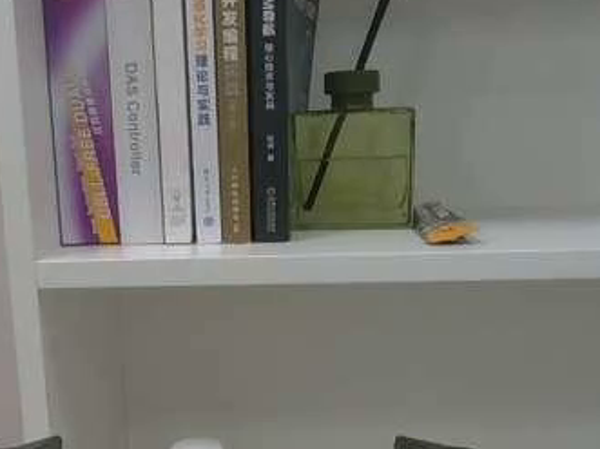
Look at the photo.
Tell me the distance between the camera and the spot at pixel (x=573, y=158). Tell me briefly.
Roughly 684 mm.
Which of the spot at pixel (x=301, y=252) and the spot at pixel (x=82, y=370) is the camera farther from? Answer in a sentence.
The more distant is the spot at pixel (x=82, y=370).
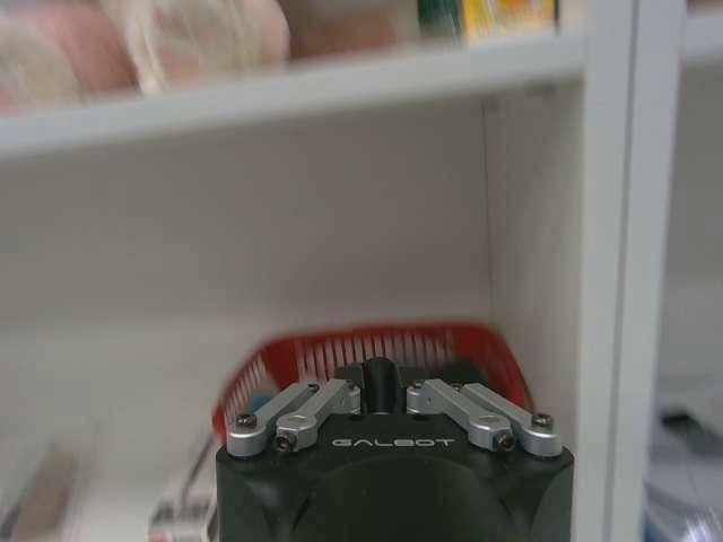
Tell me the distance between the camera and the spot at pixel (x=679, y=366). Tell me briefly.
Roughly 468 mm.
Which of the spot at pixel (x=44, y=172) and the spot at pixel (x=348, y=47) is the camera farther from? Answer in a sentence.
The more distant is the spot at pixel (x=44, y=172).
